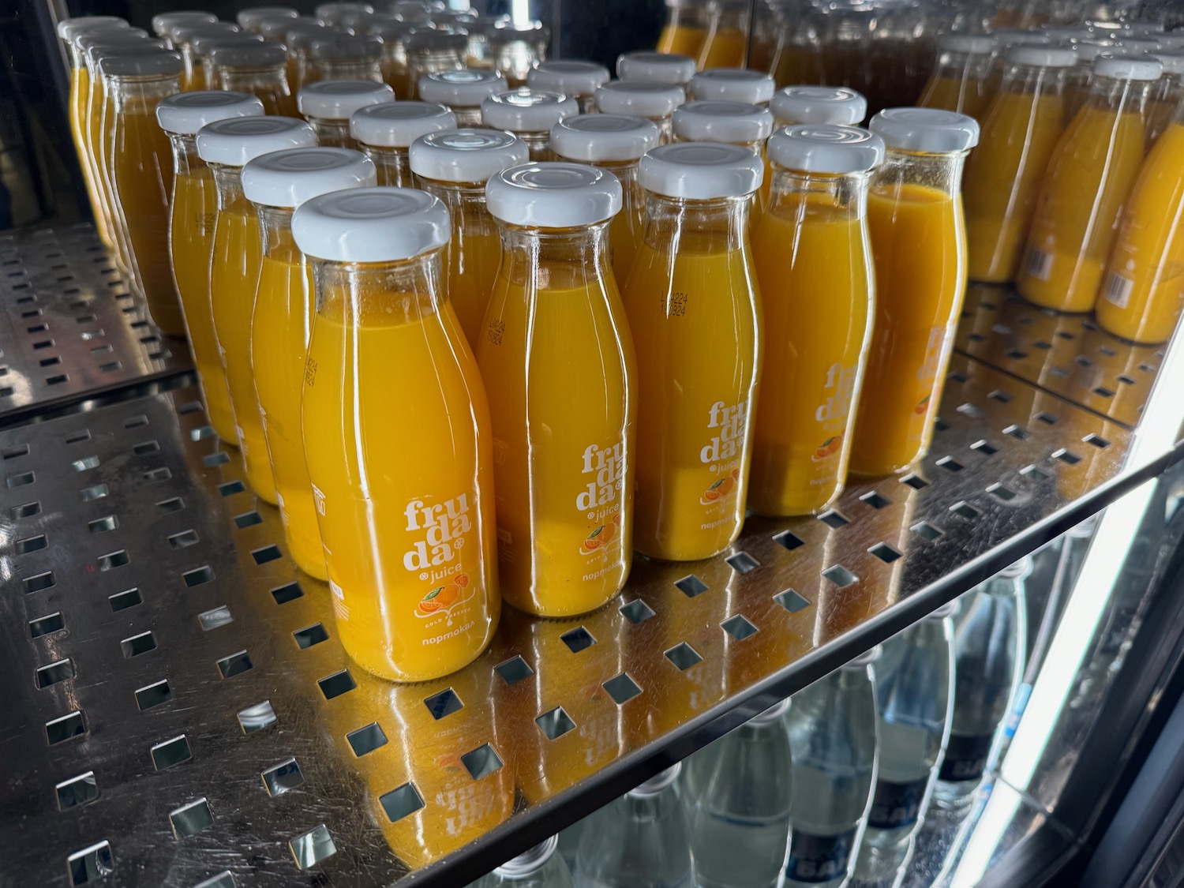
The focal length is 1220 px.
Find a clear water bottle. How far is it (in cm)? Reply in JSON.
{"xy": [983, 679], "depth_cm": 82.8}
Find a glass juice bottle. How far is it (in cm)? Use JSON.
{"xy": [360, 437], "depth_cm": 38.7}
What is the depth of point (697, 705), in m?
0.438
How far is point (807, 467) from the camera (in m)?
0.515
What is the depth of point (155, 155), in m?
0.589
